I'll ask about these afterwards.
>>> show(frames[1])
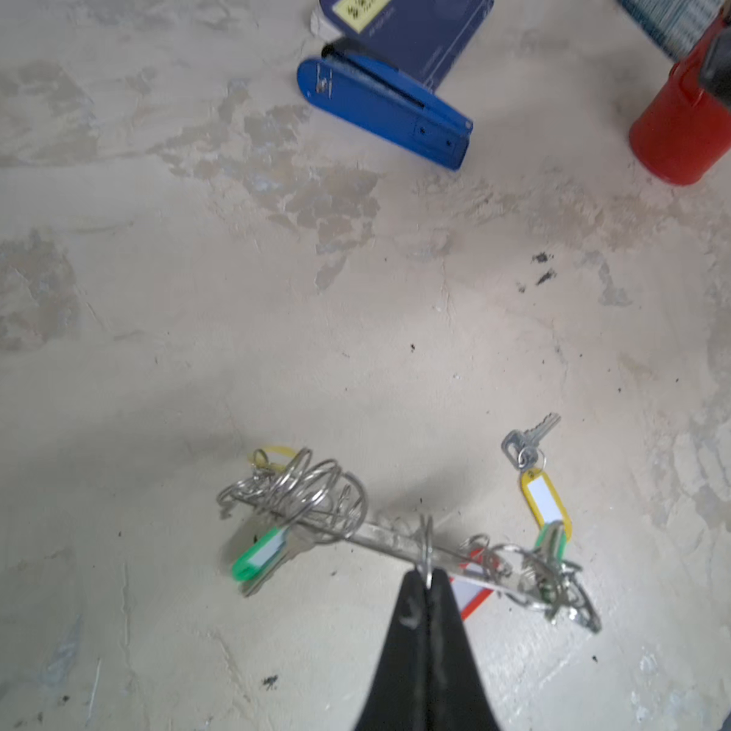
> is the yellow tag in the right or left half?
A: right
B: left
A
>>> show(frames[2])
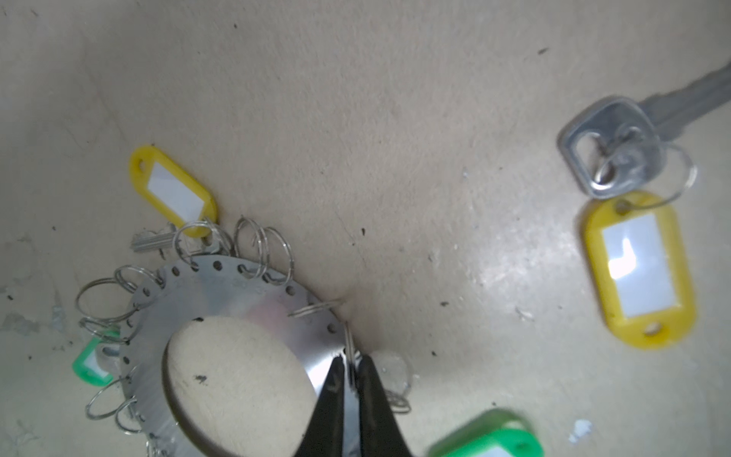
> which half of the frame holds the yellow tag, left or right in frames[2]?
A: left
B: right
A
